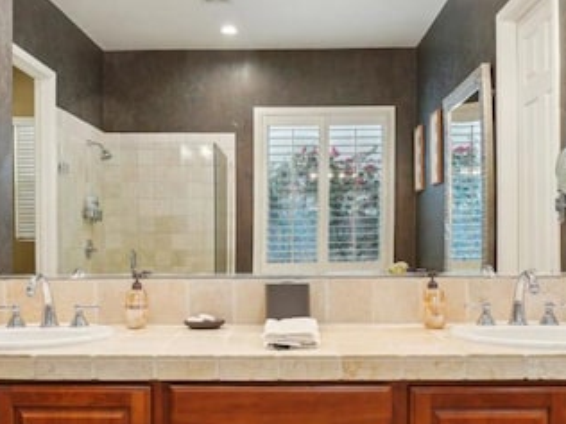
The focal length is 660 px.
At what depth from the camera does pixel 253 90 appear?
233cm

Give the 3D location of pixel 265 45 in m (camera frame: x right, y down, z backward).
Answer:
(-0.06, -0.57, -2.33)

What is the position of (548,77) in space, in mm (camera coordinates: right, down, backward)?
(921, -463, -2394)

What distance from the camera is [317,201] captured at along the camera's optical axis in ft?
7.56

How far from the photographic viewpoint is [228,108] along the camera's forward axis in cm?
232

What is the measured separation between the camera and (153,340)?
190cm

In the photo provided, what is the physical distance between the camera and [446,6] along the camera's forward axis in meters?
2.36

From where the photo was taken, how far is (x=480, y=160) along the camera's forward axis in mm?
2361

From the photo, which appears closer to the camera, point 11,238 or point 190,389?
point 190,389

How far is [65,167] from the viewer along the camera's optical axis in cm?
230

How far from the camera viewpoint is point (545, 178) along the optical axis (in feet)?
7.85

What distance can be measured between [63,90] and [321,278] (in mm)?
1115

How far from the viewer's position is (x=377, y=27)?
7.68 feet

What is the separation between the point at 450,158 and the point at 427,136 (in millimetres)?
109

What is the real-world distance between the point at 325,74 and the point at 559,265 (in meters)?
1.05

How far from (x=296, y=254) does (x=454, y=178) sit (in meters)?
0.60

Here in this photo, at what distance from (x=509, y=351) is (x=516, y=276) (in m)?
0.66

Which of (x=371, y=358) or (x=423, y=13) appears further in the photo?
(x=423, y=13)

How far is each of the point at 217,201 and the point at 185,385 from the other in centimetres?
77

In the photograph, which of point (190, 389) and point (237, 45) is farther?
point (237, 45)

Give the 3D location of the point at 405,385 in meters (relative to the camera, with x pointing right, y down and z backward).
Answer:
(0.31, 0.44, -1.69)
